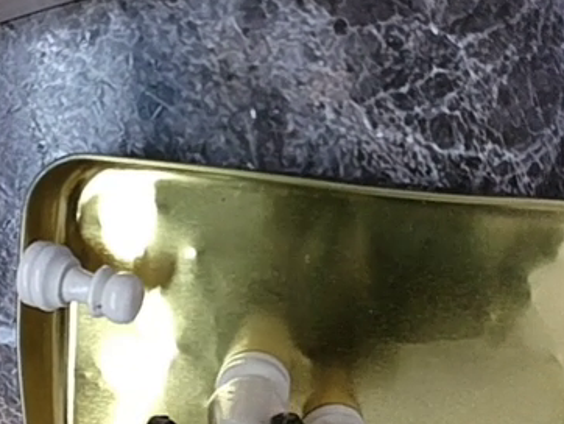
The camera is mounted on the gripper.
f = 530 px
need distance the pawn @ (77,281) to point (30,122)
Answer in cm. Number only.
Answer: 4.2
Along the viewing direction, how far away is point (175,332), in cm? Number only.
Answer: 12.4
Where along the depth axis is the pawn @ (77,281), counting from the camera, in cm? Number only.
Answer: 11.0
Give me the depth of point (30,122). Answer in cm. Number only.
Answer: 12.0
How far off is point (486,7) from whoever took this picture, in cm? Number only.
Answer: 11.2
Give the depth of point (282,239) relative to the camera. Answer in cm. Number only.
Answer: 11.9
